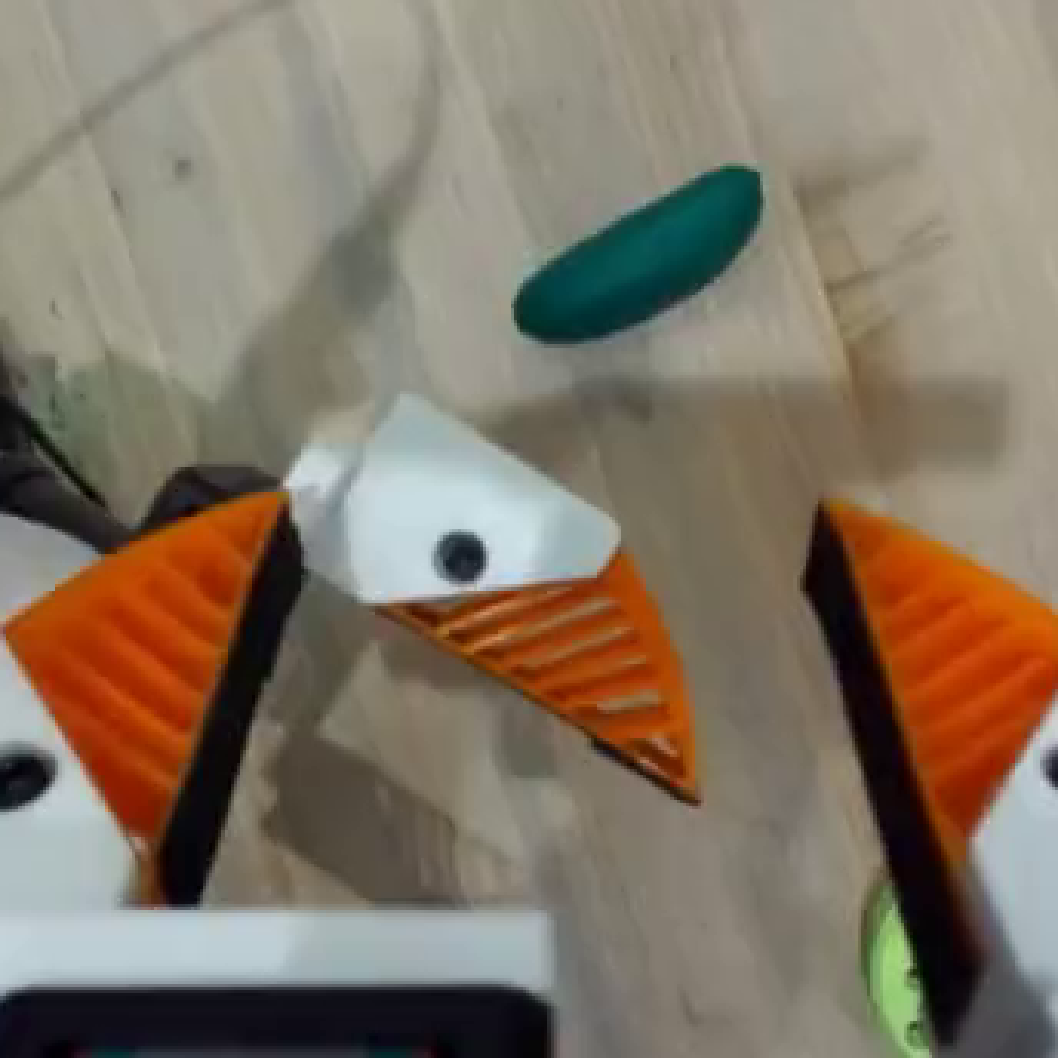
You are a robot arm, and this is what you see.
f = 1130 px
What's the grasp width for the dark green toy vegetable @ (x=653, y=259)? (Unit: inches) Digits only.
1.2
